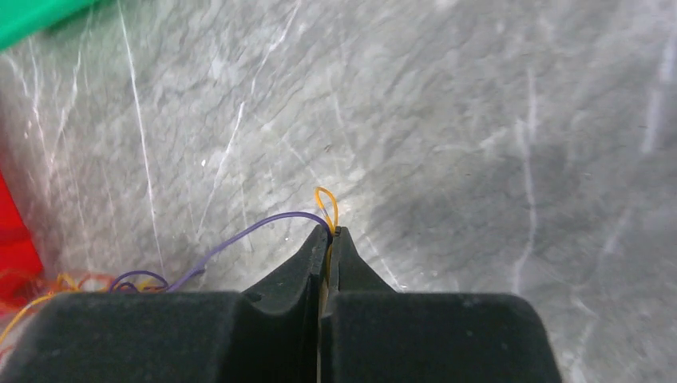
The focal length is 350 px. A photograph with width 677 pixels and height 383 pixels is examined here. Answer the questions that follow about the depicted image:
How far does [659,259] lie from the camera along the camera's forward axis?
0.463ft

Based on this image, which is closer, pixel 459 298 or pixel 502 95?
pixel 459 298

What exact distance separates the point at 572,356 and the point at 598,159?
0.089 metres

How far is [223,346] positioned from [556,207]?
0.526 ft

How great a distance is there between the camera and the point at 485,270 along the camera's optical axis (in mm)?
165

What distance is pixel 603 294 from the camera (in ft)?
0.489

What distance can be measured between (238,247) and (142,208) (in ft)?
0.269

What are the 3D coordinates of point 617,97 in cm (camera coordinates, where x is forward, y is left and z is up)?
(14.2, -11.3, 3.8)

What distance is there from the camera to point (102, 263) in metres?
0.257

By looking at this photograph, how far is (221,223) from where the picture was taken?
8.50 inches

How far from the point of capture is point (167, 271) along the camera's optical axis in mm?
235

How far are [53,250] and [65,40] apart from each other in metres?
0.163

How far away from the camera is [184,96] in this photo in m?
0.218

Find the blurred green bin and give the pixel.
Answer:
(36, 14)

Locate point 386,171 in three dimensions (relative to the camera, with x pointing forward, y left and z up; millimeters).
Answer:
(177, -21, 9)

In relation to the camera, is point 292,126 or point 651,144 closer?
point 651,144

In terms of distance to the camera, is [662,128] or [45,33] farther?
[45,33]

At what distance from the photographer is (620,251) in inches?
5.73
